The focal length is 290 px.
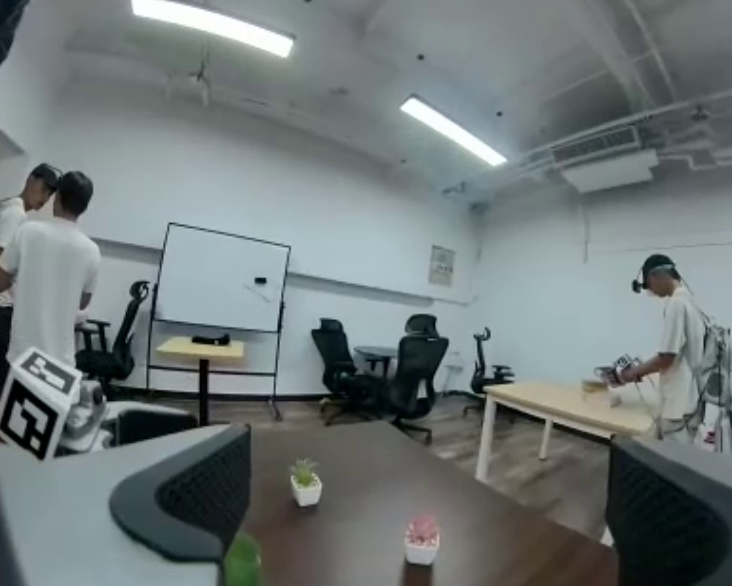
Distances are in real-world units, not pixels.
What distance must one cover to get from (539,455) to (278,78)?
15.003 ft

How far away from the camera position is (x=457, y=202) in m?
4.315

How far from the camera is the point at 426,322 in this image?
7.927 ft

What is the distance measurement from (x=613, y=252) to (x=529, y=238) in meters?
1.228

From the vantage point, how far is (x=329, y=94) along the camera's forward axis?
111.19 inches

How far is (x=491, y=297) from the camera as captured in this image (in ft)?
13.313

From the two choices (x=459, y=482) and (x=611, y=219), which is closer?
(x=459, y=482)

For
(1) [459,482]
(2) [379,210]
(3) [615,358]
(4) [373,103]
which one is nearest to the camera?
(1) [459,482]

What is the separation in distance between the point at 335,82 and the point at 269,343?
2.819 meters

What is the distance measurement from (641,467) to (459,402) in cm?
433.3

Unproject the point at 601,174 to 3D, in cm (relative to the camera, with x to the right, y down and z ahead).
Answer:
(239.3, -128.6, 224.6)

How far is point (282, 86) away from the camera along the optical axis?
277.1cm

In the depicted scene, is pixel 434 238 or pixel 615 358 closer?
pixel 615 358

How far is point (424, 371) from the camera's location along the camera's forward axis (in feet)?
7.669

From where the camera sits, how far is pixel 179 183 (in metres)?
2.772

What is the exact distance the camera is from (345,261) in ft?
11.687

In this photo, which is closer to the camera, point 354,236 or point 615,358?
point 615,358

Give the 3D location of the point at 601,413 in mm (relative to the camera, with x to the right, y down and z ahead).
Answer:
(1222, 653, 1130)

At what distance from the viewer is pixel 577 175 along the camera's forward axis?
244.7 cm

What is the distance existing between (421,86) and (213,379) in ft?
12.239

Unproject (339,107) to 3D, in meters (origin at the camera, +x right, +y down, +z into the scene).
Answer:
(-0.368, -2.111, 3.024)

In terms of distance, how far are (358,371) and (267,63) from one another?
3.508 metres

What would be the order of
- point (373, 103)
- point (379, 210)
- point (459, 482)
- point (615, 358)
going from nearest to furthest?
1. point (459, 482)
2. point (615, 358)
3. point (373, 103)
4. point (379, 210)
